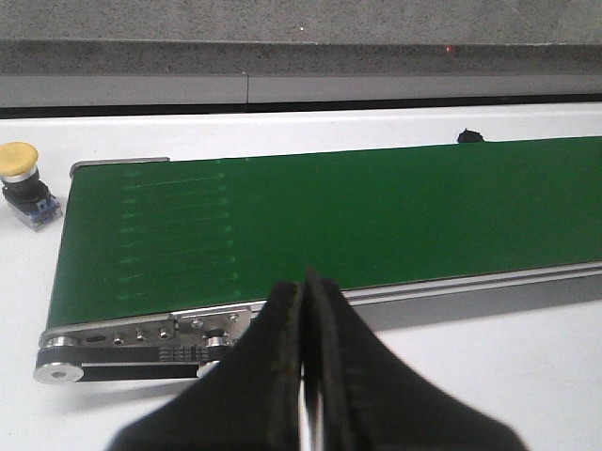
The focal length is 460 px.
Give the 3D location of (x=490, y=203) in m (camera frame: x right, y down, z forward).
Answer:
(0.165, -0.001, 0.406)

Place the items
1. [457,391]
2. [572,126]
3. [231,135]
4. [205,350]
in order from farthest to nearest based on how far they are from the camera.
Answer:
[572,126] > [231,135] > [457,391] > [205,350]

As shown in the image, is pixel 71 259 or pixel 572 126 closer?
pixel 71 259

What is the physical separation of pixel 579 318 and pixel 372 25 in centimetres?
38.1

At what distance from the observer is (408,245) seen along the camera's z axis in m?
0.365

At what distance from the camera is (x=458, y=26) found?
573 millimetres

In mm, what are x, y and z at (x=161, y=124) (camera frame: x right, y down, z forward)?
(-164, -94, 539)

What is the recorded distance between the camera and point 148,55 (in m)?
0.492

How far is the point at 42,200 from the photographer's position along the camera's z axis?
1.336 ft

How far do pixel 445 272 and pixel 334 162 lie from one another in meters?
0.141

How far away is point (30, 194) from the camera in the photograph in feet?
1.304

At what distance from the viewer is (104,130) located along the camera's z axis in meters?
0.521

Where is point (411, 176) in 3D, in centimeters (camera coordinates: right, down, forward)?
(10.0, -2.6, 42.1)

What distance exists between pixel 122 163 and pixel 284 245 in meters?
0.159

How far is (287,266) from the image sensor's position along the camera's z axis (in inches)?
13.45

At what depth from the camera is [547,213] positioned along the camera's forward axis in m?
0.402

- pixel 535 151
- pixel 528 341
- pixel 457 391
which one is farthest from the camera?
pixel 535 151

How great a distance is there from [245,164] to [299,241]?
95 mm

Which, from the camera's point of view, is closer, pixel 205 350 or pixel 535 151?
pixel 205 350

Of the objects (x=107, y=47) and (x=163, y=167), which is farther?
(x=107, y=47)

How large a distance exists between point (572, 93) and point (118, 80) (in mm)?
611

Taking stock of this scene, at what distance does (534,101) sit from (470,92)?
0.333 ft

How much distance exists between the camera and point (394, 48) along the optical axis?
547 millimetres
